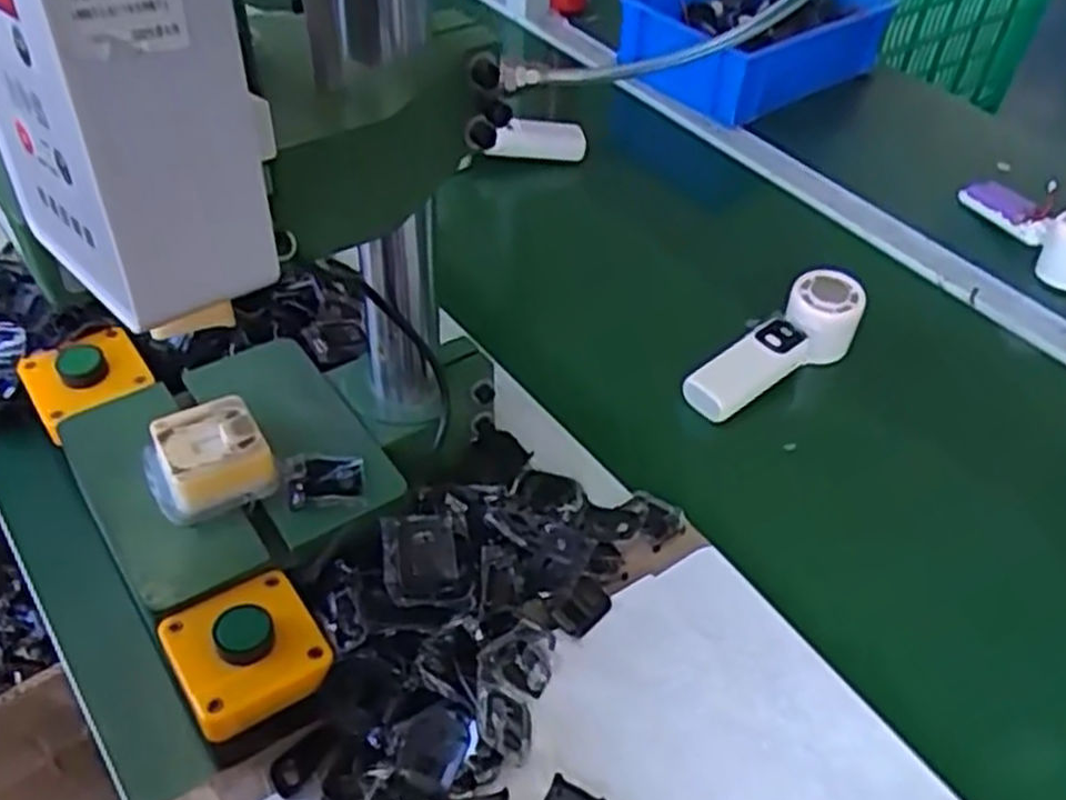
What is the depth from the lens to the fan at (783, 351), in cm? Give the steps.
Edge pixels: (708, 420), (860, 282)
Physical span across the view: about 16.2 cm
Span in the image = sqrt((860 - 708)^2 + (420 - 282)^2) = 205 px
Focal length: about 880 px
Depth = focal length * physical span / span in the image = 880 * 16.2 / 205 = 69.5 cm
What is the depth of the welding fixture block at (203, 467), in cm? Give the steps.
Edge pixels: (147, 482), (267, 439)
Physical span across the view: about 7.3 cm
Span in the image = sqrt((267 - 147)^2 + (482 - 439)^2) = 127 px
Depth = focal length * physical span / span in the image = 880 * 7.3 / 127 = 50.6 cm
